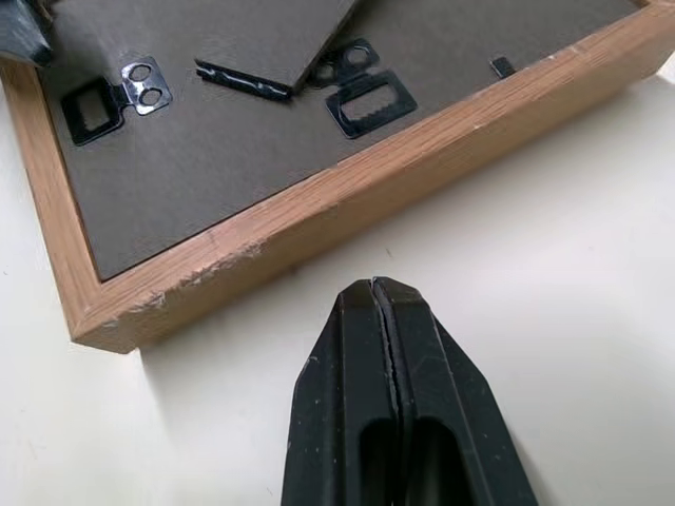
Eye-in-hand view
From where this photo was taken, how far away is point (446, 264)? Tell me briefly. It's 11.6 centimeters away.
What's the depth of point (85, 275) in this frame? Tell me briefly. That's 9.6 centimeters.
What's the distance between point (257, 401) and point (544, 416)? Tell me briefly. Around 7.0 centimeters.
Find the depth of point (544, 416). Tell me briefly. It's 9.6 centimeters away.
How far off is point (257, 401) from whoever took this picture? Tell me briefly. I'd estimate 10.9 centimeters.
